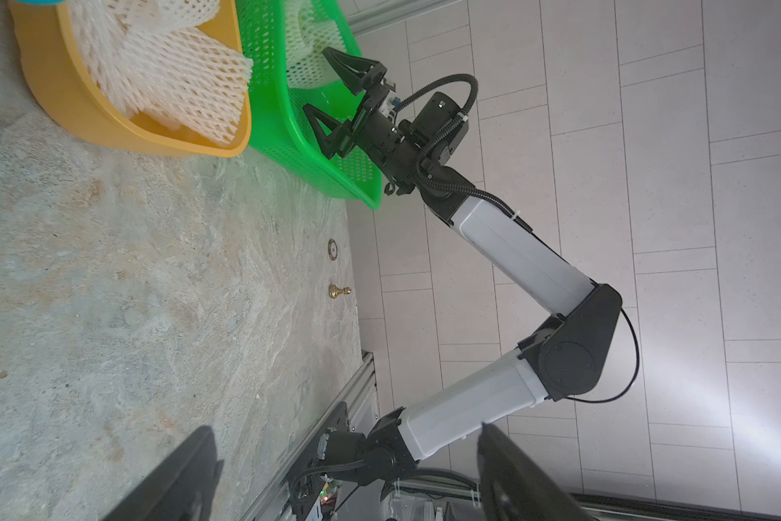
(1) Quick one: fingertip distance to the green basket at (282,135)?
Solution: 32.5 centimetres
